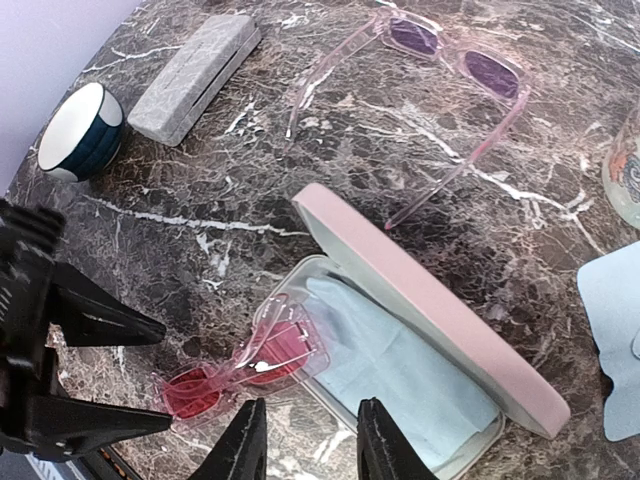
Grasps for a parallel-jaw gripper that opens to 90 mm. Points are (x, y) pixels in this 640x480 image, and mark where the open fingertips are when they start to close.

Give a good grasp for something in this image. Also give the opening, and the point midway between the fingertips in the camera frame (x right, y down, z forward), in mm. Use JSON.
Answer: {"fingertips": [[506, 90], [537, 108]], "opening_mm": 30, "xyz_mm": [171, -115, 226]}

